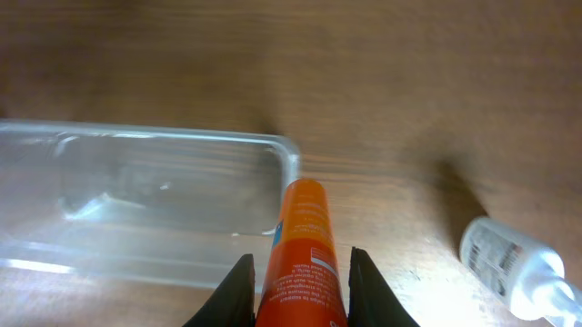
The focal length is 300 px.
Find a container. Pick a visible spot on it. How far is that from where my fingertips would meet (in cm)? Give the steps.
Where the fingertips would meet: pixel (287, 270), depth ≈ 9.5 cm
Container: pixel (142, 203), depth ≈ 35.9 cm
Forward = object depth − fingertip depth = 35.9 − 9.5 = 26.4 cm
Right of the fingertips ≈ -17.8 cm
Down from the fingertips ≈ 1.6 cm
Distance = √(forward² + right² + down²) = √(26.4² + (-17.8)² + 1.6²) = 31.9 cm
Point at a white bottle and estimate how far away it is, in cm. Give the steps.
Pixel: (516, 264)
Edge pixels: (499, 298), (549, 248)
Apparent size = √((549 − 499)² + (298 − 248)²) = 71 px
Actual size ≈ 5.9 cm
Depth = focal length × actual size ÷ apparent size = 300 × 5.9 ÷ 71 = 24.9 cm
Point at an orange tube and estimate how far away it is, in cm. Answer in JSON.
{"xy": [302, 303], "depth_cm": 7.6}
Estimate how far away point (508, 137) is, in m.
0.31
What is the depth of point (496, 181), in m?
0.32
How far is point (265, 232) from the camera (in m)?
0.35
